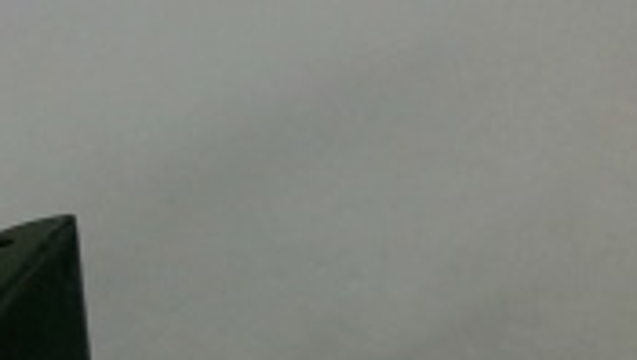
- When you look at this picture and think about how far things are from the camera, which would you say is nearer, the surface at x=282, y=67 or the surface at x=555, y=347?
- The surface at x=555, y=347
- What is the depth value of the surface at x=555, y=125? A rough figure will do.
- Roughly 0.19 m
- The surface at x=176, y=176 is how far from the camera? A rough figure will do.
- Roughly 0.19 m
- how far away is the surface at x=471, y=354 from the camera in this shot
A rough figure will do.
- Roughly 0.16 m
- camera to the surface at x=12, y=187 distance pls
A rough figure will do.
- Roughly 0.18 m
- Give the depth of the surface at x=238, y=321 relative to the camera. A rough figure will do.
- Roughly 0.17 m
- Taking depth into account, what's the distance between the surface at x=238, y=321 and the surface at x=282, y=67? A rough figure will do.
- Roughly 0.07 m
